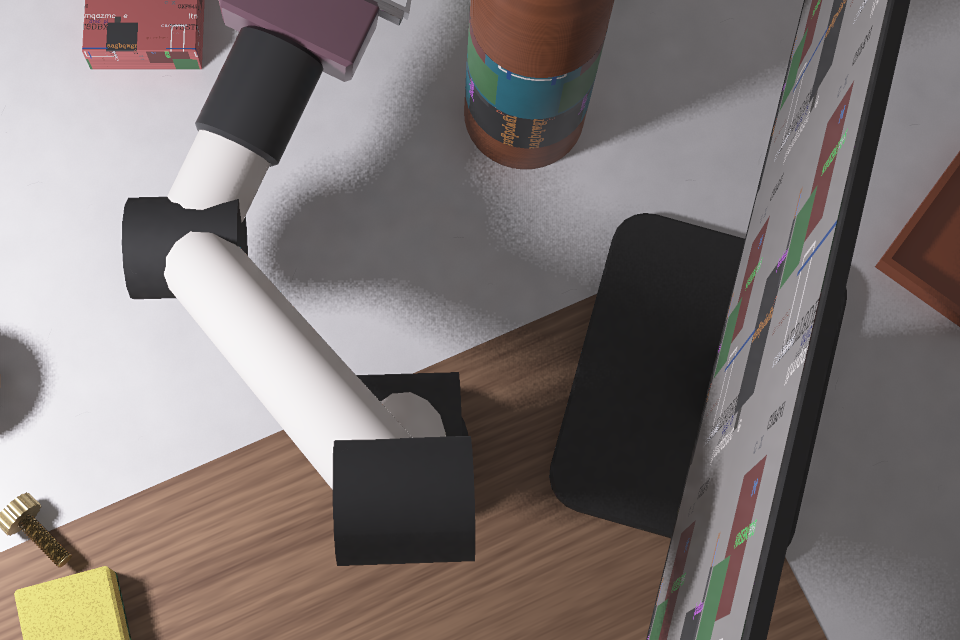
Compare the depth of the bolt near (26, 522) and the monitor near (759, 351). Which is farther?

bolt

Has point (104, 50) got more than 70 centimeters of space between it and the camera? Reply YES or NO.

YES

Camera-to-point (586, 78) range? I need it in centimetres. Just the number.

100.9

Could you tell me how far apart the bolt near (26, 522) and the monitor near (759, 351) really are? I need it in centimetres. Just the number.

50.8

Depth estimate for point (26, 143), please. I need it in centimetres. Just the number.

111.7

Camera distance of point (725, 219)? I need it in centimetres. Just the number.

111.9

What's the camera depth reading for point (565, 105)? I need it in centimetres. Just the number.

102.8

